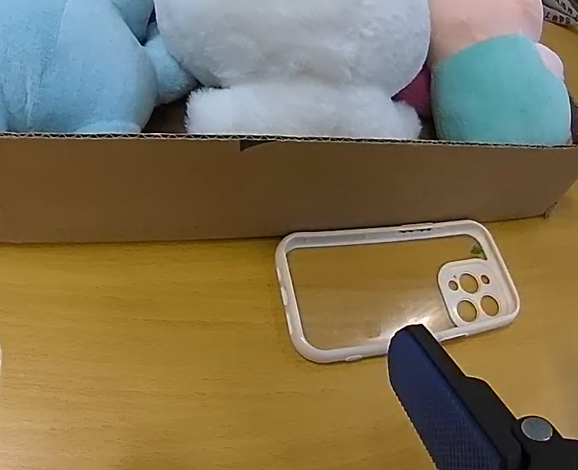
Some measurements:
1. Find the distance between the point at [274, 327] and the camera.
About 9.1 inches
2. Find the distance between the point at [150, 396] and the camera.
About 7.7 inches
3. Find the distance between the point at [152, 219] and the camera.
About 8.6 inches
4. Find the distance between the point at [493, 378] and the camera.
About 9.6 inches
